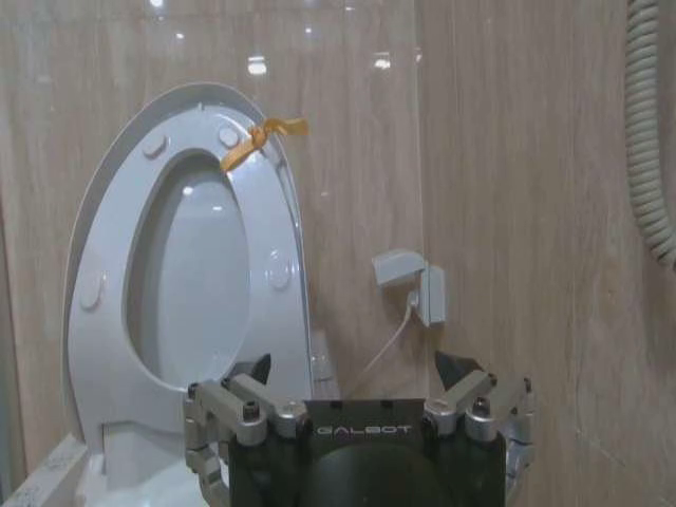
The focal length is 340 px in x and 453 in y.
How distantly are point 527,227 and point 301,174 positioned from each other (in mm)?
549

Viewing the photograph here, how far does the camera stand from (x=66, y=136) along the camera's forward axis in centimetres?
83.0

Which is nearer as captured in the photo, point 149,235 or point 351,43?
point 149,235

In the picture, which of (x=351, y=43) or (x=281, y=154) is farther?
(x=351, y=43)

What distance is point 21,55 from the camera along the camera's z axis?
0.833 metres

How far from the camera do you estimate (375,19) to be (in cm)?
88.6

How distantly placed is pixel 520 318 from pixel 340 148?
537mm

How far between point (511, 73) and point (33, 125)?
107.0cm

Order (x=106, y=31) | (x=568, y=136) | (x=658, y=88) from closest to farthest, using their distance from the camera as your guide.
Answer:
(x=658, y=88) → (x=568, y=136) → (x=106, y=31)

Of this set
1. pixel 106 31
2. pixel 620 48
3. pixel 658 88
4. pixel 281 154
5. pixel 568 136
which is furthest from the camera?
pixel 106 31

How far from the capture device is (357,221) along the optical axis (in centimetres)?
86.8

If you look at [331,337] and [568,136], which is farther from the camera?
[331,337]

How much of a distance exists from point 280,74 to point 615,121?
0.730 meters

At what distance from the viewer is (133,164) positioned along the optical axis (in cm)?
54.6

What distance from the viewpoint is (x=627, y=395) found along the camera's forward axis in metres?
0.318

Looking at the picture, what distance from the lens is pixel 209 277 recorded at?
56.4 cm

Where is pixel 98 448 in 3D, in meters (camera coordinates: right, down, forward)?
(-0.375, 0.224, 0.510)

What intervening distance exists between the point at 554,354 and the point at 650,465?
128 millimetres

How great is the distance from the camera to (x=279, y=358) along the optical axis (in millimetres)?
498

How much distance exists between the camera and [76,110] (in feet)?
2.732

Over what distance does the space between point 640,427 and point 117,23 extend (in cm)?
112.9

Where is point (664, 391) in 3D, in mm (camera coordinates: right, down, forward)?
(274, 88, 283)

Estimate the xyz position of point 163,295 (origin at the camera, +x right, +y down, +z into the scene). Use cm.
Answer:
(-29.7, 5.0, 55.6)
